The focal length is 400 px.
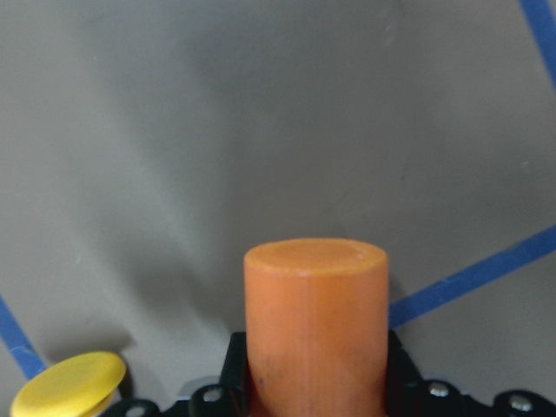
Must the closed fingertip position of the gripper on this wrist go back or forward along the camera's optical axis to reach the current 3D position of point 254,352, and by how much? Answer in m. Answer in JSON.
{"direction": "back", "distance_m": 0.025}

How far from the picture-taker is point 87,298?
175 millimetres

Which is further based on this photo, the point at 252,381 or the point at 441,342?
the point at 441,342

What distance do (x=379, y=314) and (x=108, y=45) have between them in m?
0.14

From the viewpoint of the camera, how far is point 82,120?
165 millimetres

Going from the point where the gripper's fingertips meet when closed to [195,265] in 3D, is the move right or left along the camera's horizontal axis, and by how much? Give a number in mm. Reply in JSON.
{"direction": "left", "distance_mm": 49}

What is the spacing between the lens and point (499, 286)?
0.568 ft

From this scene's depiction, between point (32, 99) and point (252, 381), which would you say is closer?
point (252, 381)

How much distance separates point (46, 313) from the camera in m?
0.18

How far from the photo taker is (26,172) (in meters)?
0.17

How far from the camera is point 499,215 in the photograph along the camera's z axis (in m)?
0.17

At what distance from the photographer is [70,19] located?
0.16 m

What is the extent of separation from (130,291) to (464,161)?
151 millimetres

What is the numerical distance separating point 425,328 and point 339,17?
0.14 m

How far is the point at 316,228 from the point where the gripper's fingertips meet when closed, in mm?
51

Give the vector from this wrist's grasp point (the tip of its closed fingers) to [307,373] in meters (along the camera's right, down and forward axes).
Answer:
(-0.004, -0.007, -0.036)

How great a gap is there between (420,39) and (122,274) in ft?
0.52

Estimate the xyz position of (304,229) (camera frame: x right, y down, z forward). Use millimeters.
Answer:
(10, 8, 170)

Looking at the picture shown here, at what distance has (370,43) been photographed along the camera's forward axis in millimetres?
160

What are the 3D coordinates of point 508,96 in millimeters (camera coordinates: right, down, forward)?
(92, -46, 163)

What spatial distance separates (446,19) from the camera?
159 millimetres

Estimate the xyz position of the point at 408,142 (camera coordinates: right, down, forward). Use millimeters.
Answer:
(53, -28, 165)

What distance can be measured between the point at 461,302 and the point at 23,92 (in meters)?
0.20

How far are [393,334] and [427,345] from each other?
37mm

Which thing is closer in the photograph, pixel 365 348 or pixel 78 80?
pixel 365 348
